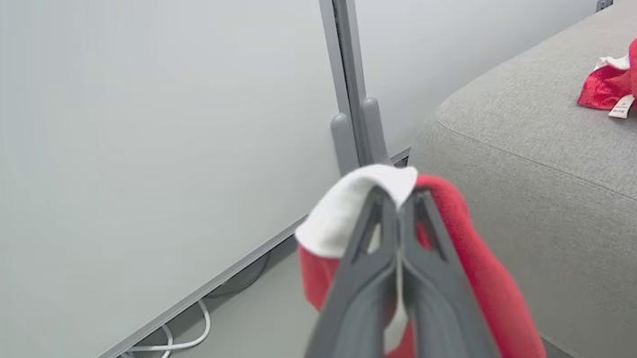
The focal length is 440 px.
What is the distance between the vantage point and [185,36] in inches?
24.01

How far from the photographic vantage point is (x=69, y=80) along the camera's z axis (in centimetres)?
55.2

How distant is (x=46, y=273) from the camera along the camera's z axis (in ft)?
2.015

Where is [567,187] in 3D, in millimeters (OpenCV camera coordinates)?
(247, 9, 398)

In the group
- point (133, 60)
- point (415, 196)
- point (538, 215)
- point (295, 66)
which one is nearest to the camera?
point (415, 196)

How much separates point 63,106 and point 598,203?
59.1 cm

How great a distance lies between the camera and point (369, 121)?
2.861 feet

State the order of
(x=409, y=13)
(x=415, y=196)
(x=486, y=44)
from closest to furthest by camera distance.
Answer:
1. (x=415, y=196)
2. (x=409, y=13)
3. (x=486, y=44)

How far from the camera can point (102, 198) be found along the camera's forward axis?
62.2 centimetres

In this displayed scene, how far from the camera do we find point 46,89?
1.779 feet

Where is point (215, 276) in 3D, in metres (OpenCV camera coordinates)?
(-0.165, 0.161, 0.775)

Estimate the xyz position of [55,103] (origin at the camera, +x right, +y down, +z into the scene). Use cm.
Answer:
(-29.3, -8.7, 55.1)

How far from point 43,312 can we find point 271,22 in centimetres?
49.2

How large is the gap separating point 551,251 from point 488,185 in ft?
0.323

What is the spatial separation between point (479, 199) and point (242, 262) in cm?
46.0

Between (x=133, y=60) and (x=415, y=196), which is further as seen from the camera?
(x=133, y=60)

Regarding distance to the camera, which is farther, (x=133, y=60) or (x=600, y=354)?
(x=133, y=60)

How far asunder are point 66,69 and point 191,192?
0.755ft

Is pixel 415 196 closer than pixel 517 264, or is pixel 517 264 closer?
pixel 415 196

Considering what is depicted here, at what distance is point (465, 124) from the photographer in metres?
0.514

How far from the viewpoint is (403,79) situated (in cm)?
89.5

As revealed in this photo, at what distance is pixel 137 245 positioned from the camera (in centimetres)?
67.4

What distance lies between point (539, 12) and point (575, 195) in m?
0.940
